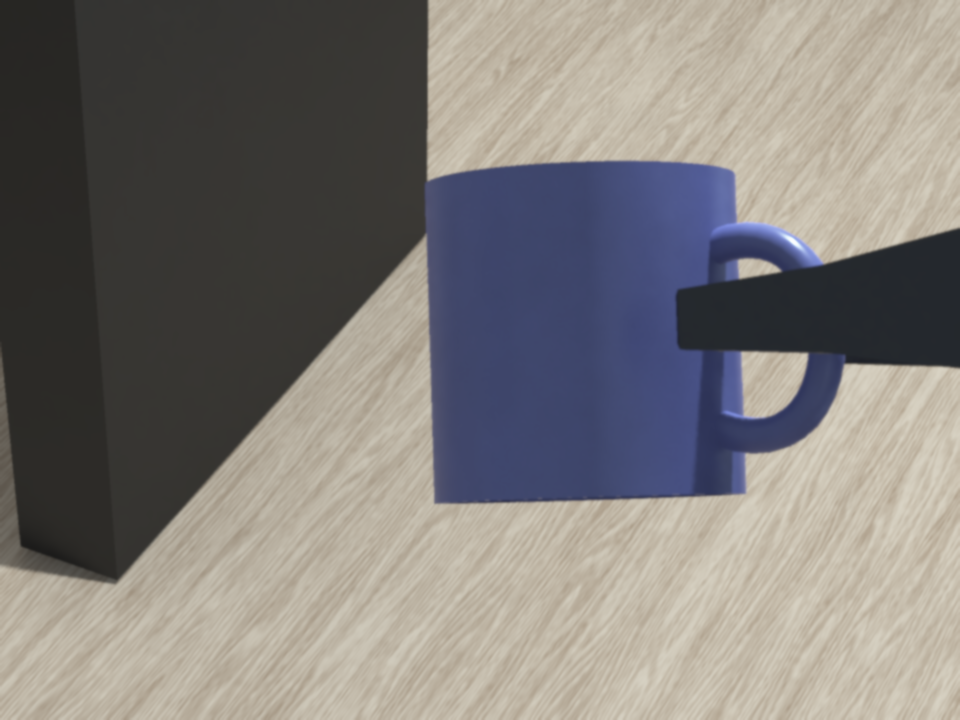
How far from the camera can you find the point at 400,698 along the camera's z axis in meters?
1.99

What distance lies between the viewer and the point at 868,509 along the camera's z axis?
215.2 centimetres

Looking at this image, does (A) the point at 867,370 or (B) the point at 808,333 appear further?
(A) the point at 867,370

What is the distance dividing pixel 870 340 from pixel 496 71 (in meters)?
1.86

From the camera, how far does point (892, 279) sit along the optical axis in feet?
2.50

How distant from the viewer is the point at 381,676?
2007 millimetres

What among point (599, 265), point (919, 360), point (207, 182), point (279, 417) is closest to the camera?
point (919, 360)

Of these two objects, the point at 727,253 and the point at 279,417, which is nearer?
the point at 727,253

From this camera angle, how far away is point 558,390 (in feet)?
2.69

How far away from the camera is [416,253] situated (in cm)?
239.3

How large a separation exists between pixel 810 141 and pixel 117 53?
828 millimetres

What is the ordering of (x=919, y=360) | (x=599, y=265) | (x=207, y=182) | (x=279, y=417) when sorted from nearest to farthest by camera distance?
(x=919, y=360) < (x=599, y=265) < (x=207, y=182) < (x=279, y=417)

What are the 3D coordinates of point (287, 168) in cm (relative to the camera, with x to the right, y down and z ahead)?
(-13.5, -13.4, 213.8)

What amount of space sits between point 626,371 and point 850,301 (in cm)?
7.7

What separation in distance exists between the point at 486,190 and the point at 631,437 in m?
0.08

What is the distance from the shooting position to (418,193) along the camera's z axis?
2371 mm

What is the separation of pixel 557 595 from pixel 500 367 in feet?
4.13

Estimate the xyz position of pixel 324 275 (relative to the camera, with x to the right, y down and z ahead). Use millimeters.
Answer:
(-114, -62, 2249)

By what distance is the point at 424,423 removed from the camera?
2222 millimetres

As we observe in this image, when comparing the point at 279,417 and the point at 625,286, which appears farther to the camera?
the point at 279,417

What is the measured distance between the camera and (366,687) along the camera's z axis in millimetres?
1999

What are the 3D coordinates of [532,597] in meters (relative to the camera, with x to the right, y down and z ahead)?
(0.036, 0.161, 2.072)

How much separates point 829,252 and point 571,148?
0.25 metres
